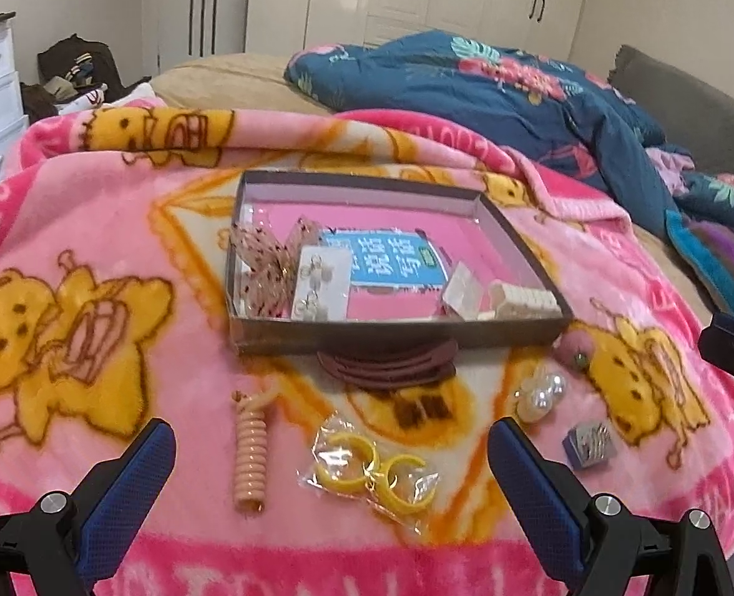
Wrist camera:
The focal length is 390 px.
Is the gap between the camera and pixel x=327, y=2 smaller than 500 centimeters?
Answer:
yes
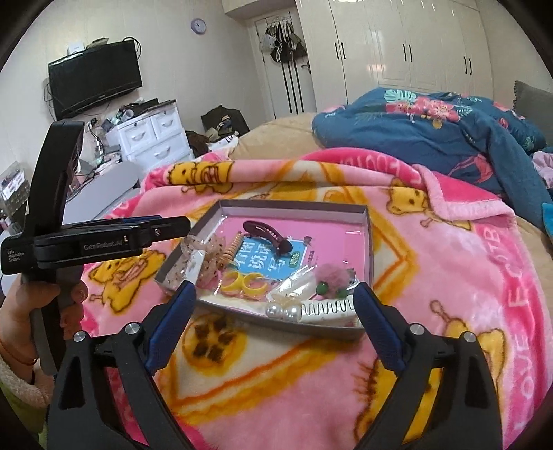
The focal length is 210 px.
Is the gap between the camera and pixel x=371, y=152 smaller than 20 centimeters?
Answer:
no
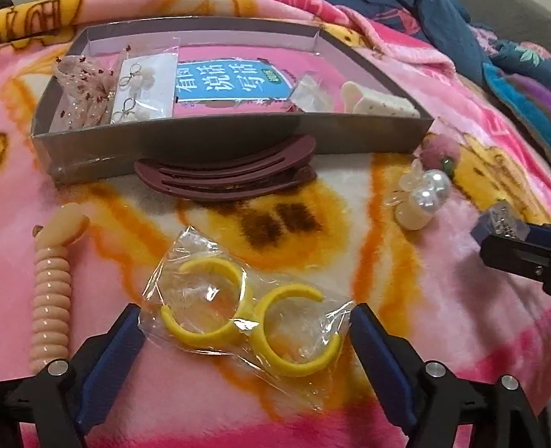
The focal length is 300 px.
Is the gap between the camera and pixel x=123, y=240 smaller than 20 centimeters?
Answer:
yes
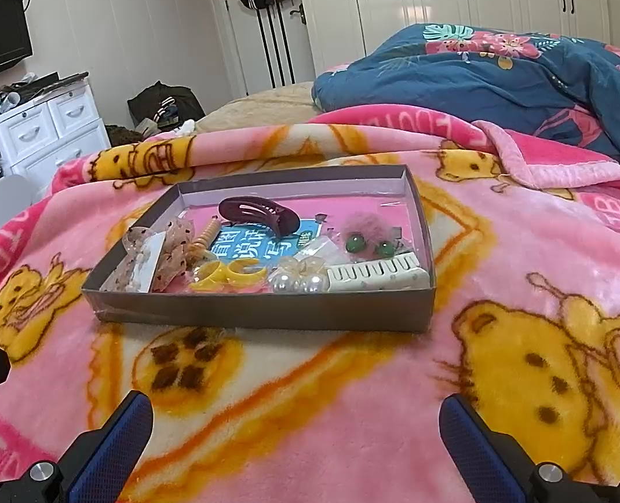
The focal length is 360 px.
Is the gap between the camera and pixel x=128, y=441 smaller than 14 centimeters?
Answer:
yes
